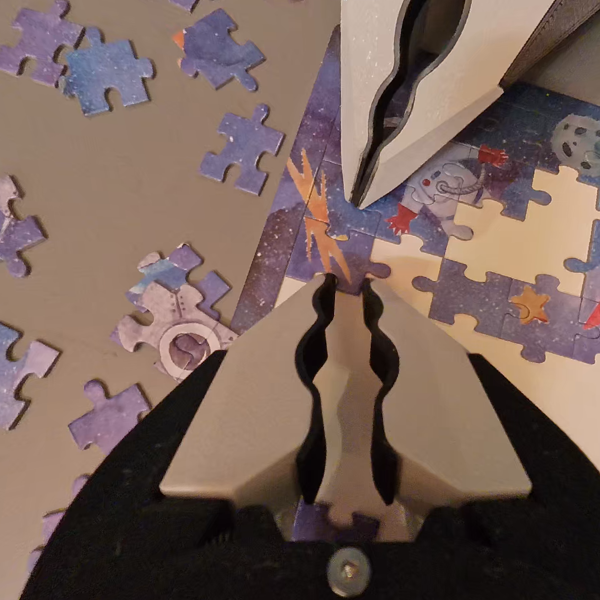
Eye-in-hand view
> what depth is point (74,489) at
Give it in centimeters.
14.3 cm.
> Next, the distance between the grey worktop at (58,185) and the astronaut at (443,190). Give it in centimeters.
16.2 cm.
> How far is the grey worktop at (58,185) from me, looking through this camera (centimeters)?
17.1 cm.
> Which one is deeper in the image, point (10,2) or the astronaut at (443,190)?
Point (10,2).
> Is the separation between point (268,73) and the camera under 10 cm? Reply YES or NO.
NO.
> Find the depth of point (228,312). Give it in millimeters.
156 mm.
